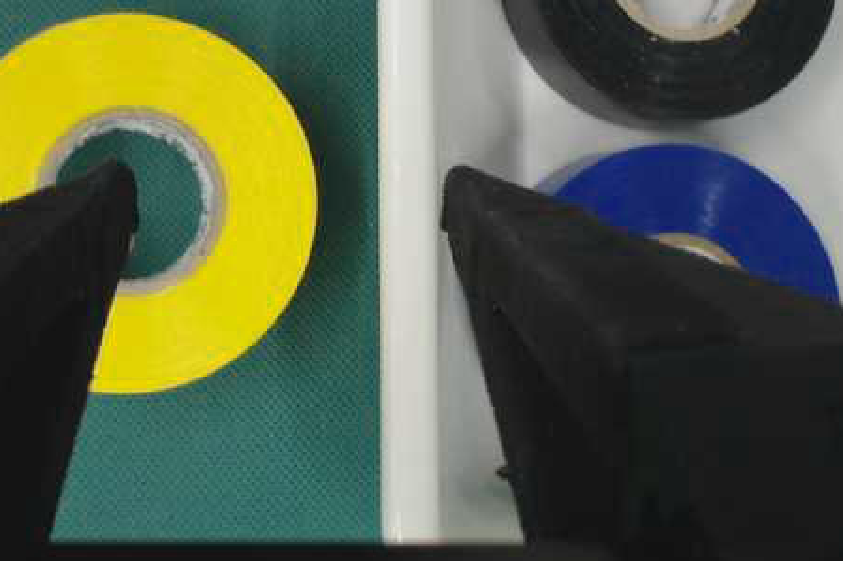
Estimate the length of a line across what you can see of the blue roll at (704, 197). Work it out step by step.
True size ≈ 2.0 cm
Edge pixels: (690, 238), (721, 151)
Size in pixels = √((721 - 690)² + (238 - 151)²) = 92 px
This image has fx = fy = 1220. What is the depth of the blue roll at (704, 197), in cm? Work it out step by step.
Depth = focal length × true size / size in pixels = 1220 × 2.0 / 92 = 26.5 cm
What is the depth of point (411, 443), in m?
0.223
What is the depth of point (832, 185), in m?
0.284
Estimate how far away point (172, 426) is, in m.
0.254
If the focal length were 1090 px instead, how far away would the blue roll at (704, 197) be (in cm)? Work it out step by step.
Depth = focal length × true size / size in pixels = 1090 × 2.0 / 92 = 23.7 cm
